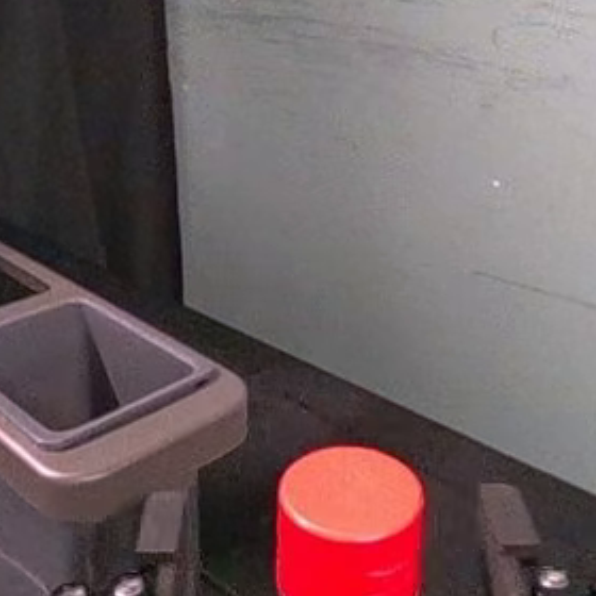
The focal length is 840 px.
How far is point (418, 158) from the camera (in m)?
0.811
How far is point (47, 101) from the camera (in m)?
0.987
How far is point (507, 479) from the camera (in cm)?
43.2
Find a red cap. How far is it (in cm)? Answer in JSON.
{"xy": [352, 539], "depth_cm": 15.3}
